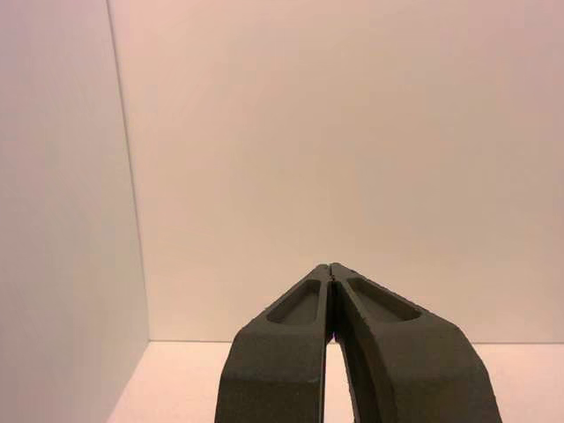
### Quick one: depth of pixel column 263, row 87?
546 mm

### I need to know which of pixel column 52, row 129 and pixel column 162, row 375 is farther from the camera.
Pixel column 162, row 375

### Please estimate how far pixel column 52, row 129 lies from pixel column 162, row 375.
401 mm

